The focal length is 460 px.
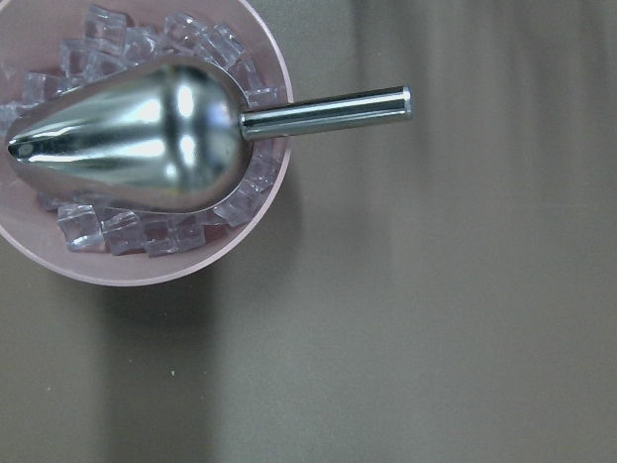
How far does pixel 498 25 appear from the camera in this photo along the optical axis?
1.212 ft

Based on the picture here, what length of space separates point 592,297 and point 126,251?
36.2 centimetres

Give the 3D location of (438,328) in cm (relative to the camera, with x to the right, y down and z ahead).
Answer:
(10.4, 7.8, 36.8)

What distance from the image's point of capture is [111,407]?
0.363m

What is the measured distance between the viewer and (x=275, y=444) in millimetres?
366

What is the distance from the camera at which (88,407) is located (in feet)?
1.191

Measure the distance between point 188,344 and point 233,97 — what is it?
20.2cm

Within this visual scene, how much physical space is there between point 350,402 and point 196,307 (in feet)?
0.471

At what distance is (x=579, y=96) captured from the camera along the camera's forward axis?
0.370 metres

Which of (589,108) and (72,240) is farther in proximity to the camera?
(589,108)

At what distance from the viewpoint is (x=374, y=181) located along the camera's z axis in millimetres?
368

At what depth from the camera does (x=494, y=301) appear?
0.369 meters

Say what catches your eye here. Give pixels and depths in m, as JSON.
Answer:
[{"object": "scoop", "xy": [142, 142], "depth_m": 0.258}]

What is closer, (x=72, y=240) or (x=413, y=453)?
(x=72, y=240)

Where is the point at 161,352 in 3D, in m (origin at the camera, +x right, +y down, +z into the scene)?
(-0.116, 0.096, 0.364)

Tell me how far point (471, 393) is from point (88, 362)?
0.307 metres

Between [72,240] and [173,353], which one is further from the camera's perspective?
[173,353]

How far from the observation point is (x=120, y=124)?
0.851ft
